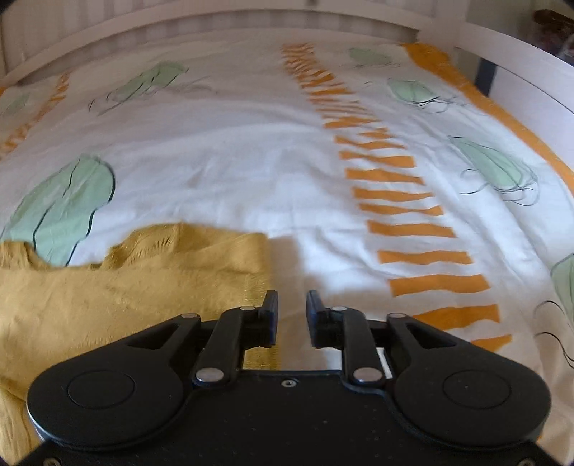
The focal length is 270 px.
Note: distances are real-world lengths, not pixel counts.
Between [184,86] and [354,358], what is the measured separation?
587 millimetres

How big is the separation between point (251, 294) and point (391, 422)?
135mm

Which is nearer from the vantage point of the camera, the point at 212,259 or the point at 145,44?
the point at 212,259

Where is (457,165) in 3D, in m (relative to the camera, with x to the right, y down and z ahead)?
(0.223, -0.094, 0.296)

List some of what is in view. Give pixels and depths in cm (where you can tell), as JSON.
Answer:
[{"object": "garment", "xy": [118, 283], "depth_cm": 17.4}, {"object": "white bed frame rail", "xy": [250, 5]}]

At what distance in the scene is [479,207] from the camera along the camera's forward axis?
0.809ft

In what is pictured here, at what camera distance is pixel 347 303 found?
17.4 cm

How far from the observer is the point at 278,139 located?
30.6 cm

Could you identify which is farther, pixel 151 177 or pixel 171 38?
pixel 171 38

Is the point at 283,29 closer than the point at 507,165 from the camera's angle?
No

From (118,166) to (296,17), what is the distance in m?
0.81

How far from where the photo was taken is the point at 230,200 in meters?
0.24

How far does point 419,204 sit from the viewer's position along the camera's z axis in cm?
25.0

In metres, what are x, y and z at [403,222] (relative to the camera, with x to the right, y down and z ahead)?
(0.104, -0.013, 0.230)

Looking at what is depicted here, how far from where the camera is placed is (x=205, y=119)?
35.4cm

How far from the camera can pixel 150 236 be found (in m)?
0.20

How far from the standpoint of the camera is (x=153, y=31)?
2.096ft

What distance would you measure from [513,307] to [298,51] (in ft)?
2.62
